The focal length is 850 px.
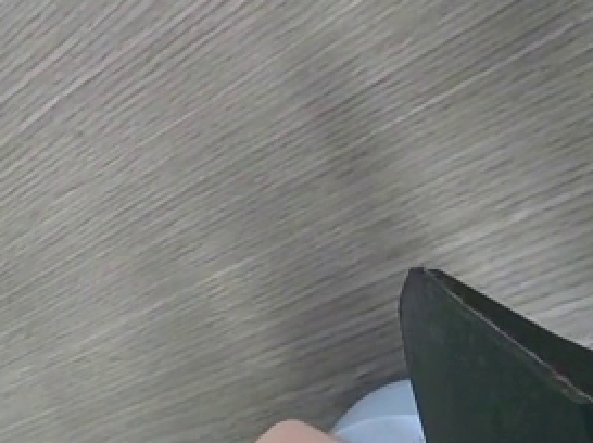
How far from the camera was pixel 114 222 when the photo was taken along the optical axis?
309 mm

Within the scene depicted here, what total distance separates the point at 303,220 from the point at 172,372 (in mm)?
82

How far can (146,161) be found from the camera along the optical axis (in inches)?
11.69

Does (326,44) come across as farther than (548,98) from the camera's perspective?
Yes

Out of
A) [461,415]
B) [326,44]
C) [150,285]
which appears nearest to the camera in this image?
[461,415]

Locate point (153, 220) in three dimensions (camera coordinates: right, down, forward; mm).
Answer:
(-52, 0, 302)

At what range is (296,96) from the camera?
0.268m

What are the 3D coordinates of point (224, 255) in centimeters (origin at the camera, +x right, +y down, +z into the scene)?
(-2.5, 1.1, 29.2)

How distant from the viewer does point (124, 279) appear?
0.313m

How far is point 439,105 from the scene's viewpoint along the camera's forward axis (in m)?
0.251

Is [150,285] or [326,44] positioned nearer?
[326,44]

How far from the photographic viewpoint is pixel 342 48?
0.259 m

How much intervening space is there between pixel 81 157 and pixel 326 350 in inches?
4.45

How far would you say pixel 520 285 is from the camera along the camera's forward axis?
25.4cm

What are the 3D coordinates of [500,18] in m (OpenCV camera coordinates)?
(0.055, -0.055, 0.239)

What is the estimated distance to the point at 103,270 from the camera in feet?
1.037

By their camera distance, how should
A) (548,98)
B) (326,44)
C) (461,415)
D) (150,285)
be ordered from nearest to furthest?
(461,415) → (548,98) → (326,44) → (150,285)

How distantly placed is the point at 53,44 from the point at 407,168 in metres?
0.138

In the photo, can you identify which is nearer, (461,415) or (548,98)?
(461,415)

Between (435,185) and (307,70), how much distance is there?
0.052 meters

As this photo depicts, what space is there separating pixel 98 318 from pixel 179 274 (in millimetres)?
44

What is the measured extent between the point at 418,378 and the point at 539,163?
4.59 inches

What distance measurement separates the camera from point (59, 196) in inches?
12.50
